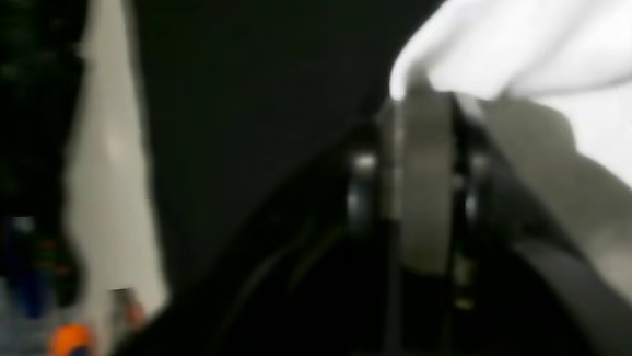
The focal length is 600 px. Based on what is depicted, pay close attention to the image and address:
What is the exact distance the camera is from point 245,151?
313 mm

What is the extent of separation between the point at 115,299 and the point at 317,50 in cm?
27.5

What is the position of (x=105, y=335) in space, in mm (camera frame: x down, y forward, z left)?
(115, 466, 150)

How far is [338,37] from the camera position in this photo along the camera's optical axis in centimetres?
25.3

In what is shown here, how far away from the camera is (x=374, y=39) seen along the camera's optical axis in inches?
9.23

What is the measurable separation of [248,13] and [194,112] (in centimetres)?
7.3

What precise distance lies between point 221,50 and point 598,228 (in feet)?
0.792

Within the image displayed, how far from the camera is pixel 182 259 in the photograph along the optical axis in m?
0.363

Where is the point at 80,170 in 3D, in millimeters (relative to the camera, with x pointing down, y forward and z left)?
(-6, 543, 195)

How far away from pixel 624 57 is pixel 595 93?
1.2cm

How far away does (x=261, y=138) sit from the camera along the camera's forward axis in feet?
0.990

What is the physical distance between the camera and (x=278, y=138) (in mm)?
289

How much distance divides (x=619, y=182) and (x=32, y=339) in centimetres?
54.0

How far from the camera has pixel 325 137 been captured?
0.851 feet

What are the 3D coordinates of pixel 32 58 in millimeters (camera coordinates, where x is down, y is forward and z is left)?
(-98, 530, 227)

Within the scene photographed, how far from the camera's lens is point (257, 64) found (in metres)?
0.306

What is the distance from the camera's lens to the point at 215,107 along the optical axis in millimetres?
340
